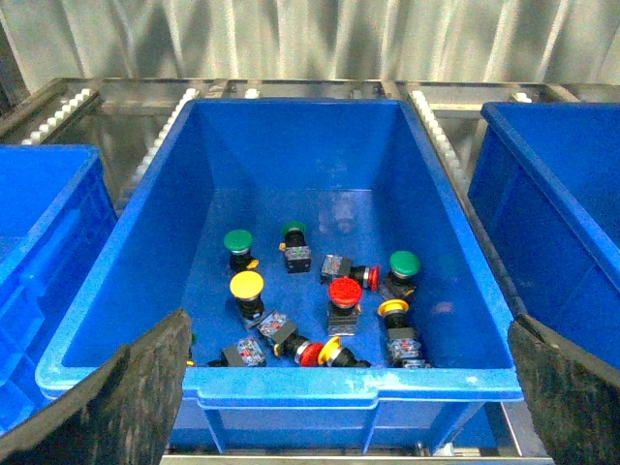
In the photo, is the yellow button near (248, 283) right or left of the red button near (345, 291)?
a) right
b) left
b
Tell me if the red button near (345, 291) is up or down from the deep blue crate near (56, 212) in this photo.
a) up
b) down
b
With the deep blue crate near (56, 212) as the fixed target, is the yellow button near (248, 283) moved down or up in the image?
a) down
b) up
b
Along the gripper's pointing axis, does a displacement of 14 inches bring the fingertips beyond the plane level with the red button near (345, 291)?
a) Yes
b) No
a
